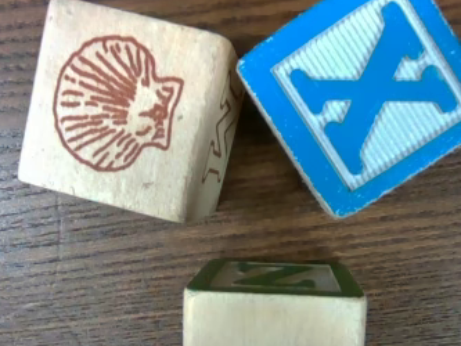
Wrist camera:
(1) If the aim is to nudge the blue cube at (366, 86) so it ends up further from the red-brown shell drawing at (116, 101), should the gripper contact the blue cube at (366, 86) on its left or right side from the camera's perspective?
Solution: Left.
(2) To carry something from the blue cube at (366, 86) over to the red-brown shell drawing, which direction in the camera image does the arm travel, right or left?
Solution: Left.
